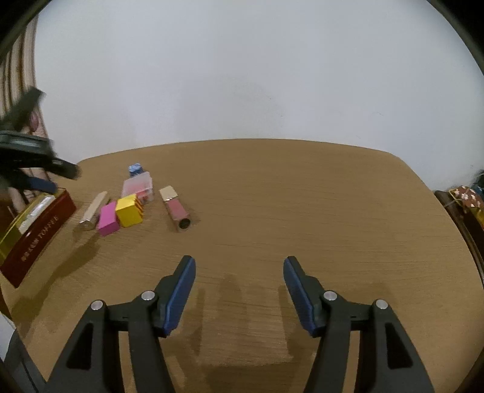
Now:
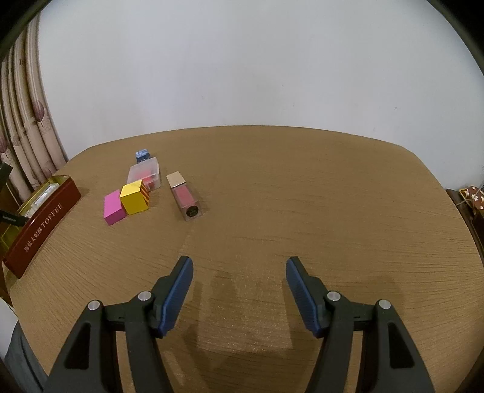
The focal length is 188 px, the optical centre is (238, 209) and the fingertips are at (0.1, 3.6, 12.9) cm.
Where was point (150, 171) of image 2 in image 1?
[143, 185]
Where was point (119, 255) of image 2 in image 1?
[115, 265]
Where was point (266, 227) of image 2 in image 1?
[255, 235]
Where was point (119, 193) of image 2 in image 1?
[114, 206]
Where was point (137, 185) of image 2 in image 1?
[132, 199]
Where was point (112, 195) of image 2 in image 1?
[107, 208]
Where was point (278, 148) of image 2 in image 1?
[265, 160]
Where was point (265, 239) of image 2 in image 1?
[255, 246]
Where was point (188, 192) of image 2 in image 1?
[180, 205]
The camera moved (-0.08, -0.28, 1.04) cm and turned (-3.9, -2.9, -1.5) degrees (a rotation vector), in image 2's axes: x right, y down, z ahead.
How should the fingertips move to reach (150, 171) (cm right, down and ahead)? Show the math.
In image 1: (143, 185)
Lens distortion: too large to triangulate
Depth ≈ 24.9 cm
Right of the camera ≈ -13.0 cm
Down from the camera ≈ -5.6 cm
Offset = (right, down, depth) - fingertips = (-13.0, -5.6, 24.9) - (0.1, 3.6, 12.9) = (-13.1, -9.2, 12.0) cm
Between the fingers? no
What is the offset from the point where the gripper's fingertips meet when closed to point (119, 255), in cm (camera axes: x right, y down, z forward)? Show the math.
In image 1: (115, 265)
Lens distortion: too large to triangulate
Depth ≈ 16.6 cm
Right of the camera ≈ -12.7 cm
Down from the camera ≈ 4.9 cm
Offset = (right, down, depth) - fingertips = (-12.7, 4.9, 16.6) - (0.1, 3.6, 12.9) = (-12.8, 1.3, 3.7) cm
Between the fingers? no
